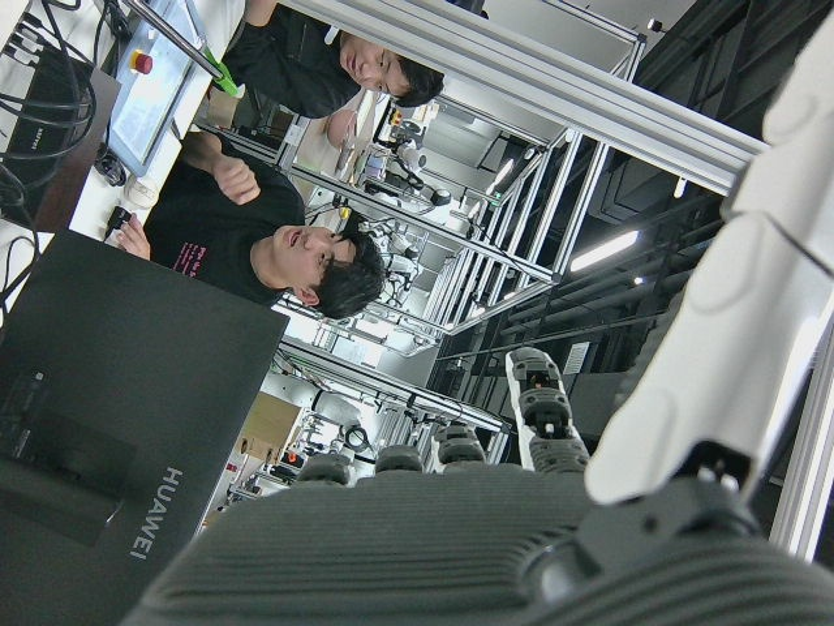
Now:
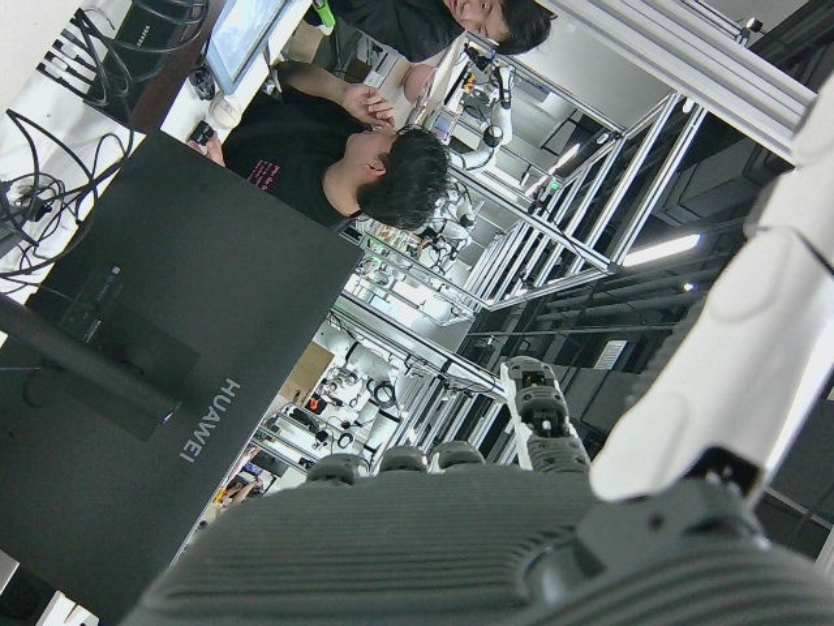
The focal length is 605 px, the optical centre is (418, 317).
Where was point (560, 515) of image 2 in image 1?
on the gripper
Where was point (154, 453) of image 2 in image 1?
[104, 556]
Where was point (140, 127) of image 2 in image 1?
[46, 227]
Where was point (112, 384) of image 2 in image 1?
[47, 495]
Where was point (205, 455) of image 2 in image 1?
[156, 549]
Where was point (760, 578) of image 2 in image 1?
on the gripper
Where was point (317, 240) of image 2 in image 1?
[239, 313]
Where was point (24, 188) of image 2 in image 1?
out of view
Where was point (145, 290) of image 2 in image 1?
[72, 391]
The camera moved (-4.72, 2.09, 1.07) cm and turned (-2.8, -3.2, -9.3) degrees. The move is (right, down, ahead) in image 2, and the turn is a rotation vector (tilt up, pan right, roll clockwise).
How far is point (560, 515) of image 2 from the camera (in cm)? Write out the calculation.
Same point in image 1: it moves with the camera, so can't triangulate
Depth by eye ≈ 9.0 cm
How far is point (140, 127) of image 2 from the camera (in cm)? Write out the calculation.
Same point in image 1: (46, 227)
Lens distortion: small
Without the rotation = (46, 227) rotated by (2.8, 3.2, 9.3) degrees = (108, 145)
Shift in x = 108 - 140 = -32 px
Pixels from centre = 108 - 418 = -310 px
Depth = (focal length * move right - pixels from centre * move ahead) / shift = (605 * (-4.72) - (-310) * 1.07) / (-32) = (-2855.6 - (-331.7)) / (-32) = -2523.9 / (-32) = 78.9 cm
